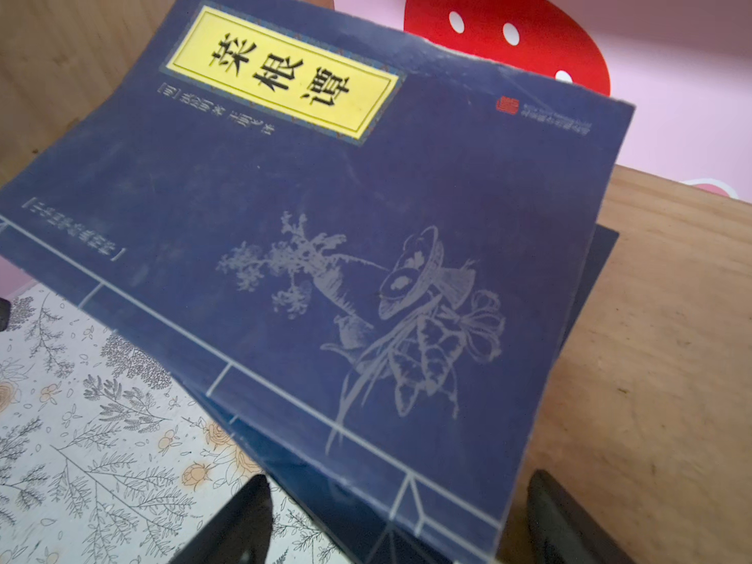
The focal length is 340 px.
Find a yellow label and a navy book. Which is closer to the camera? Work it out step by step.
Yellow label: at (253, 62), depth ≈ 13.2 cm
Navy book: at (318, 207), depth ≈ 11.1 cm
Depths: 11.1 < 13.2
Answer: navy book
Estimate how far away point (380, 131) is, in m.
0.122
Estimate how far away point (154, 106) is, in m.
0.125
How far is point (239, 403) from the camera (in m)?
0.082
